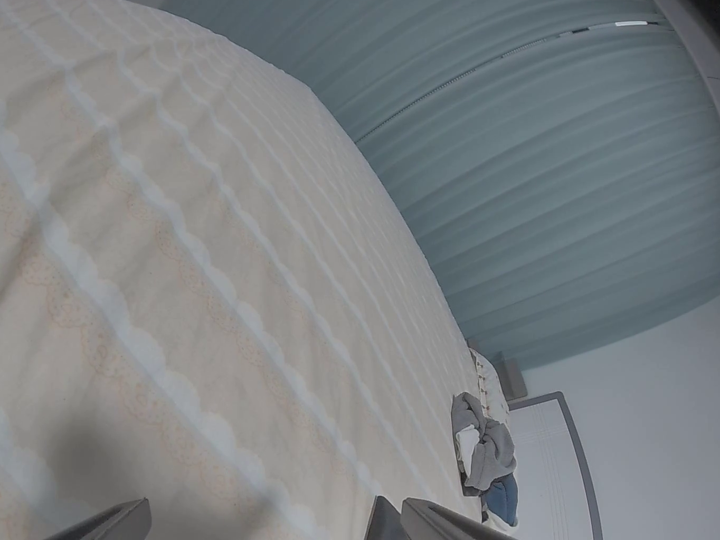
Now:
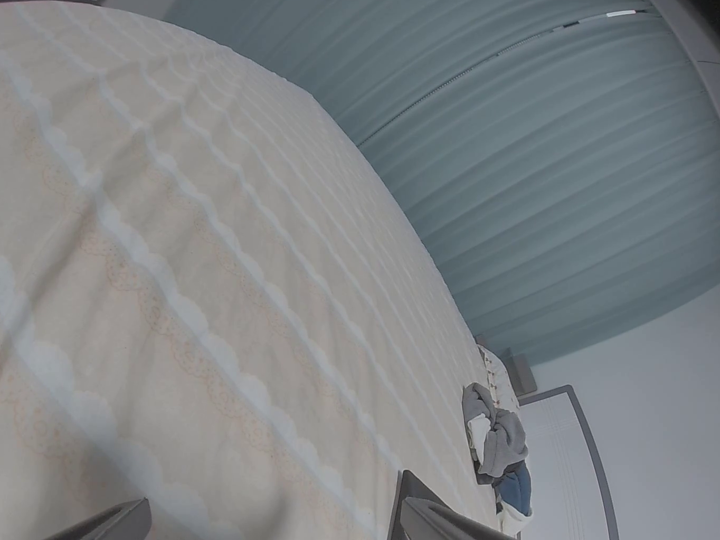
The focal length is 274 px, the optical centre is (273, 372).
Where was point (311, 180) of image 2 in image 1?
[301, 179]
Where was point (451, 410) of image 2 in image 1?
[439, 423]
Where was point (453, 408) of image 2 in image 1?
[441, 421]
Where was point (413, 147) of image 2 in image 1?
[412, 146]
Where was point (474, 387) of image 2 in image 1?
[464, 396]
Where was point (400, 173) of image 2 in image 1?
[398, 172]
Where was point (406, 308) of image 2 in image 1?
[397, 317]
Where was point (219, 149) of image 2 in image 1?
[196, 146]
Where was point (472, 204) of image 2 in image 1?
[470, 205]
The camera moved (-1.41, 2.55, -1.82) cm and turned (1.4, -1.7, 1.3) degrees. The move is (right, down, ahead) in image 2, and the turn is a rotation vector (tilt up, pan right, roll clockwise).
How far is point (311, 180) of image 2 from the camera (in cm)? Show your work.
Same point in image 1: (301, 179)
Lens distortion: too large to triangulate
Estimated depth ≈ 35.3 cm
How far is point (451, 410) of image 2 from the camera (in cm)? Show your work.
Same point in image 1: (439, 423)
Lens distortion: too large to triangulate
Estimated depth ≈ 45.9 cm
